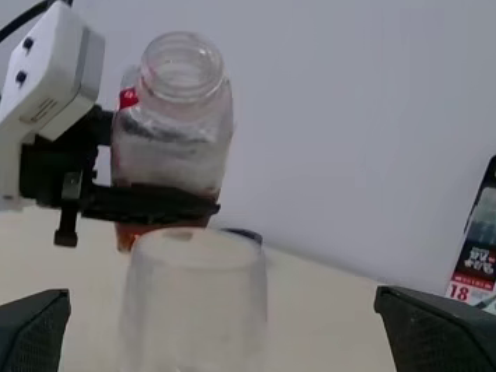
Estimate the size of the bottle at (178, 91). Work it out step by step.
Real size ~ 7.1 cm
Edge pixels: (164, 185), (187, 32)
Apparent size = sqrt((187 - 164)**2 + (185 - 32)**2) = 155 px
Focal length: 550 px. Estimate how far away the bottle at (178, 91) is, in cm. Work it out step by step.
Distance from the camera = focal length * real size / apparent size = 550 * 7.1 / 155 = 25.2 cm
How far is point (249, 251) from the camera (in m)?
0.226
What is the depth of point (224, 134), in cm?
25.8
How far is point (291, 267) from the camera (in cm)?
70.7
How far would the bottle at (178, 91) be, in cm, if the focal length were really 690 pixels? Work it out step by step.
Distance from the camera = focal length * real size / apparent size = 690 * 7.1 / 155 = 31.6 cm
